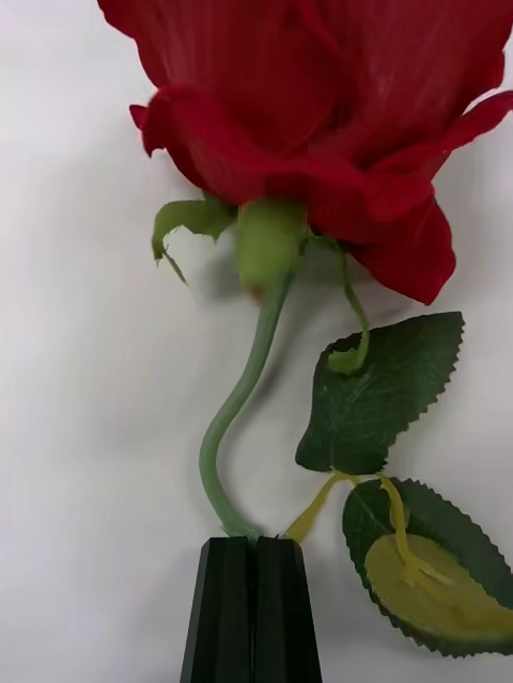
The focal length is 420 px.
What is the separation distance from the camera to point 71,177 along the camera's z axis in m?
0.124

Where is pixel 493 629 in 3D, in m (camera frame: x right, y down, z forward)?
(0.054, 0.066, 0.094)

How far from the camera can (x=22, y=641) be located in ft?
0.349

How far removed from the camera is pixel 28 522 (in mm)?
110

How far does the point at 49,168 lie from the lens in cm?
12.4

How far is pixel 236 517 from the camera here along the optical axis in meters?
0.108

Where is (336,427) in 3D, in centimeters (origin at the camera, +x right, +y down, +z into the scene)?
(2.0, 2.1, 10.1)

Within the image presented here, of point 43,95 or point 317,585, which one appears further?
point 43,95

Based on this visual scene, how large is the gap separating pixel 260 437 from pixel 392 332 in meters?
0.044

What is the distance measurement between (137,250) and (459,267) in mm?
91

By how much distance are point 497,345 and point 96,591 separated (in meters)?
0.125

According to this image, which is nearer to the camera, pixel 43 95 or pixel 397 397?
pixel 397 397

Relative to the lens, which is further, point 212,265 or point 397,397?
point 212,265

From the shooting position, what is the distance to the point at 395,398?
0.098m

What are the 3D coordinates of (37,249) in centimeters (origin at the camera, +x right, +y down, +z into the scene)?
(-6.3, -2.7, 12.1)

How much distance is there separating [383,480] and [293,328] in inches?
1.79

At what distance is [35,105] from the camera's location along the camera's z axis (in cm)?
12.7

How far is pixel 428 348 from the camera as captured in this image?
3.91 inches

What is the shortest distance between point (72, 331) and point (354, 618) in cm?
10.7

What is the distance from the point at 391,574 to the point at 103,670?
7.7 cm

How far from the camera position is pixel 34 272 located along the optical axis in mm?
120
